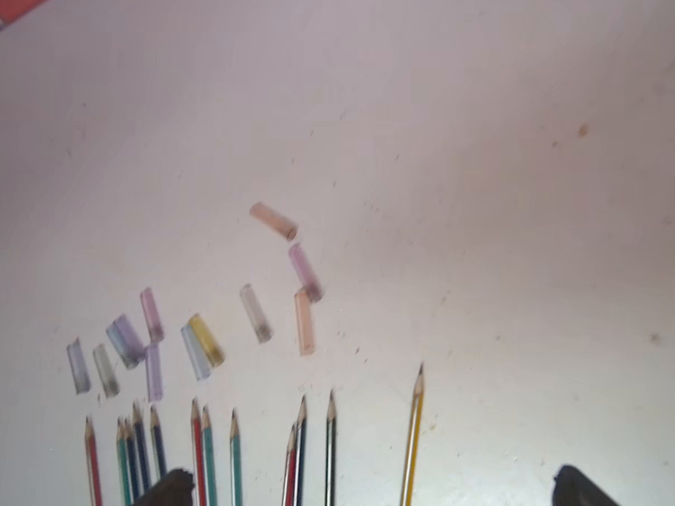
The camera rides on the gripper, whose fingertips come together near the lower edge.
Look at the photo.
Prompt: From fingertips to the yellow pencil @ (407, 481), what's the distance in mm? Answer in JSON.
Response: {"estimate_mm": 194}

